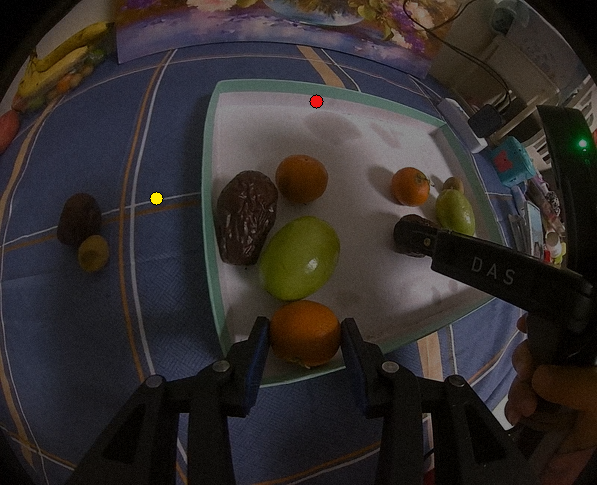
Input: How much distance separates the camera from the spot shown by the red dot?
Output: 18.9 centimetres
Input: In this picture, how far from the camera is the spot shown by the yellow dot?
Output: 13.7 centimetres
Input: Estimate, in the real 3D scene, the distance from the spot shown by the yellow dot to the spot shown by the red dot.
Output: 17.5 centimetres
